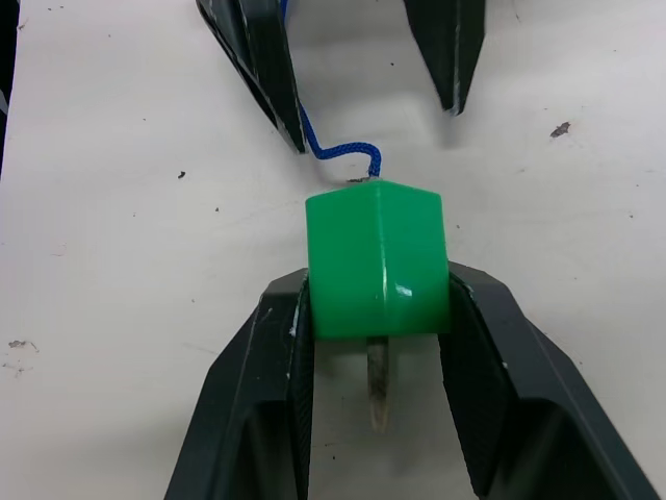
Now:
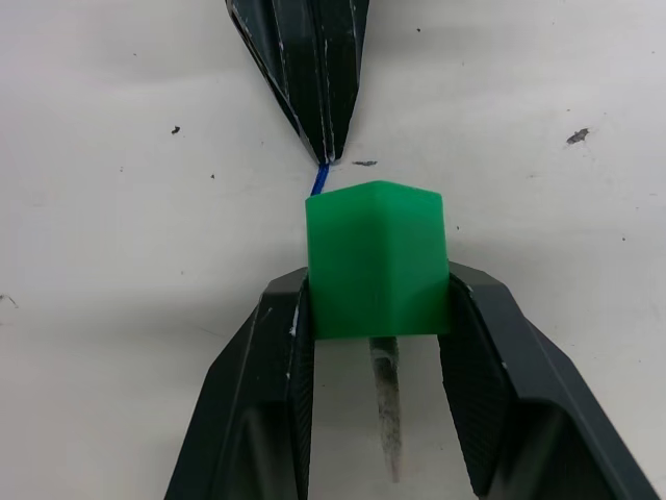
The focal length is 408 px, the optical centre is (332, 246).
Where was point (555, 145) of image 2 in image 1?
[540, 140]
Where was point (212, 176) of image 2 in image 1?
[217, 209]
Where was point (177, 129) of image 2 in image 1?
[183, 174]
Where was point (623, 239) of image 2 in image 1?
[631, 217]
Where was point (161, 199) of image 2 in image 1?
[171, 235]
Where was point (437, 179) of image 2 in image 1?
[429, 185]
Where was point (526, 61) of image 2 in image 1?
[496, 74]
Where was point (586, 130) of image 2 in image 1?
[567, 123]
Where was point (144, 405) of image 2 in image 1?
[158, 439]
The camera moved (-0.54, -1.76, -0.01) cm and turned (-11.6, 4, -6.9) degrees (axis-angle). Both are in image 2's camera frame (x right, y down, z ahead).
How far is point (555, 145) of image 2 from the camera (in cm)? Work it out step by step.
Same point in image 1: (540, 140)
Lens distortion: small
Without the rotation = (540, 140) rotated by (11.6, -4, 6.9) degrees = (535, 77)
Parallax in y = 77 − 145 = -68 px
Pixels from centre = 77 − 246 = -169 px
Depth = (focal length × move down − pixels from centre × move ahead) / parallax = (408 × (-1.76) − (-169) × (-0.01)) / (-68) = (-718.08 − 1.69) / (-68) = -719.77 / (-68) = 10.6 cm
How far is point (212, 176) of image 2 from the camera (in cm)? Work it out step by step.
Same point in image 1: (217, 209)
Lens distortion: small
Without the rotation = (217, 209) rotated by (11.6, -4, 6.9) degrees = (191, 105)
Parallax in y = 105 − 176 = -71 px
Pixels from centre = 105 − 246 = -141 px
Depth = (focal length × move down − pixels from centre × move ahead) / parallax = (408 × (-1.76) − (-141) × (-0.01)) / (-71) = (-718.08 − 1.41) / (-71) = -719.49 / (-71) = 10.1 cm
